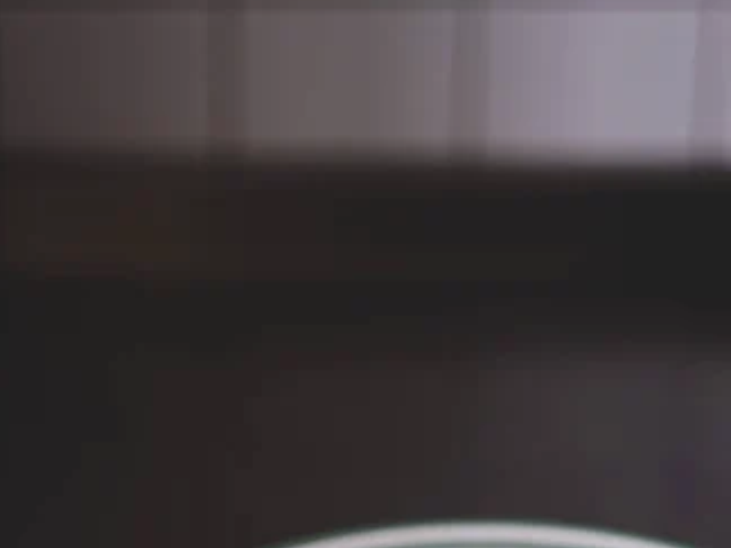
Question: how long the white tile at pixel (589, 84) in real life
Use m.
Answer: Best guess, 0.10 metres.

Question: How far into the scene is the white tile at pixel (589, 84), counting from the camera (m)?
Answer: It's 1.21 metres away.

